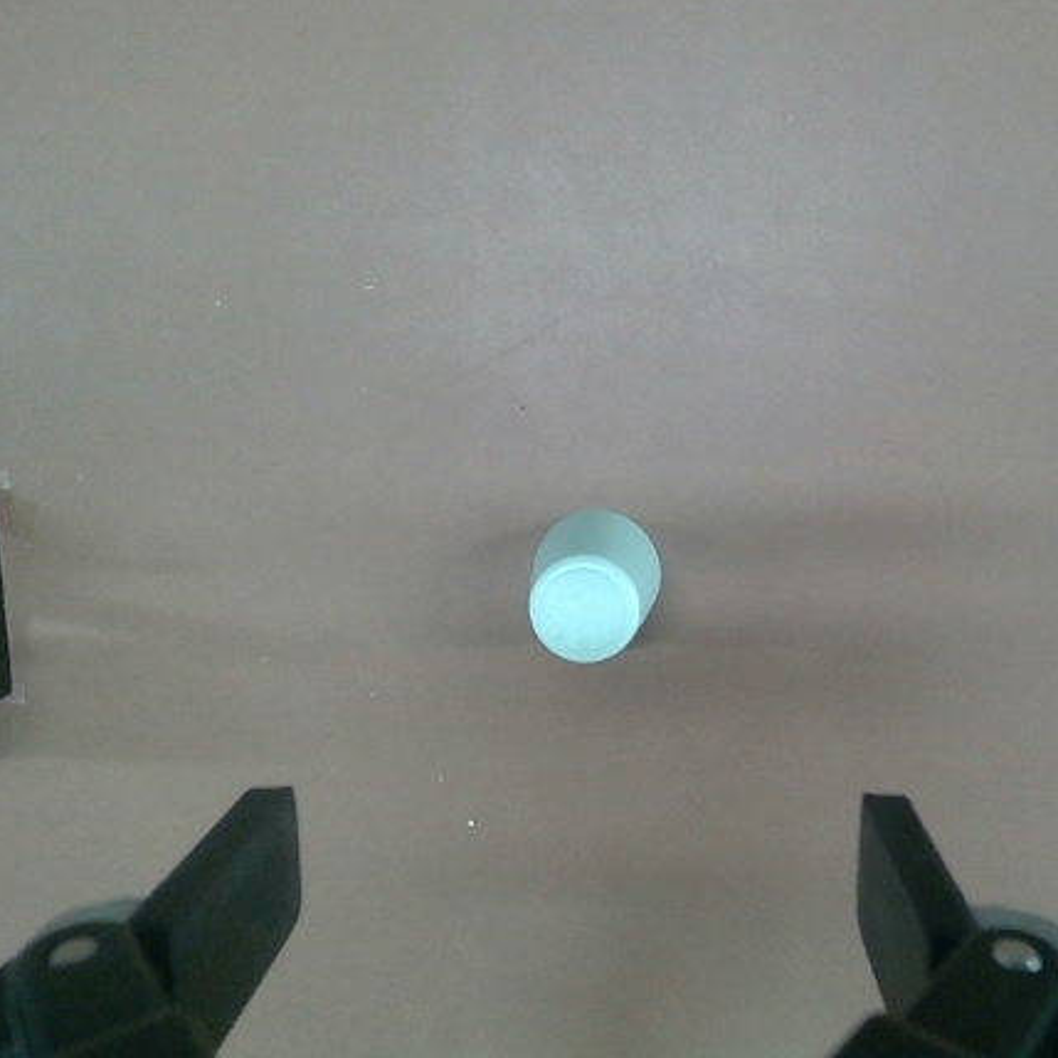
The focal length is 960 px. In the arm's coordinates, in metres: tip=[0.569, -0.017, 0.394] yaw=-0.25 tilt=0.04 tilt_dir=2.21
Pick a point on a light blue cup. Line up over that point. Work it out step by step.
Light blue cup: at (600, 570)
Spot straight below the gripper: (649, 511)
Gap right in the image ≈ -0.022 m
Gap up in the image ≈ -0.018 m
Image right, in the arm's axes = (cos(yaw), sin(yaw)) = (cos(-0.25), sin(-0.25)) = (0.969, -0.247)
Image up, in the arm's axes = (-sin(yaw), cos(yaw)) = (0.247, 0.969)
Move = gap right · image right + gap up · image up = -0.022 · (0.969, -0.247) + (-0.018) · (0.247, 0.969) = (-0.026, -0.012) m
New position = tip + move = (0.569, -0.017) + (-0.026, -0.012) = (0.543, -0.029) m
Distance to move = √((-0.026)² + (-0.012)²) = 0.029 m
Lined up to begin with (within 0.02 m)? 0.029 ≥ 0.02, so no
